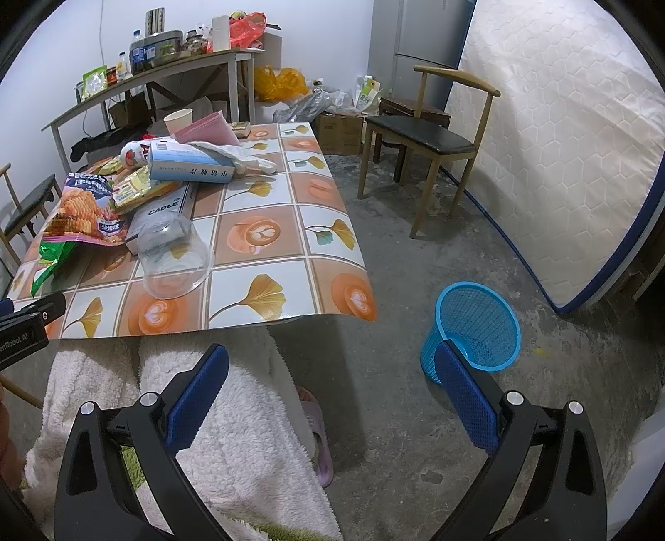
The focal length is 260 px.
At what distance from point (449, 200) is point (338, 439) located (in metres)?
1.317

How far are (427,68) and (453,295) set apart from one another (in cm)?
105.9

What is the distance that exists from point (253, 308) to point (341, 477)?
0.538 metres

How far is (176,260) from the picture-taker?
0.244 m

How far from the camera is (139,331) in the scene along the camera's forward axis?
18.3cm

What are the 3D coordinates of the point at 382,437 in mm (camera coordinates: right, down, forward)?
(137, 413, 549)

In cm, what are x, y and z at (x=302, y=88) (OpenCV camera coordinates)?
(-20.1, -140.1, 153.9)

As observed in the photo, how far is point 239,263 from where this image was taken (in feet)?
0.806

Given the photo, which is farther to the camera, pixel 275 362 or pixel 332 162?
pixel 332 162

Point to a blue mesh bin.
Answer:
(474, 329)

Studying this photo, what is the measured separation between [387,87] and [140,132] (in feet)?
5.536

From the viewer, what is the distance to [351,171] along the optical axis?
143.7 cm

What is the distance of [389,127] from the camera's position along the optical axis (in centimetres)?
86.4

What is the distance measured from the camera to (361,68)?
1.722 metres

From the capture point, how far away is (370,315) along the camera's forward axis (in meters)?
0.251

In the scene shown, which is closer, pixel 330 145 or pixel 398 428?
pixel 398 428

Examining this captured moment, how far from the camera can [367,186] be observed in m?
1.328

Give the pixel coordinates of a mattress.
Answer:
(561, 146)

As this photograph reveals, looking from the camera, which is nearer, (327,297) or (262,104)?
(327,297)
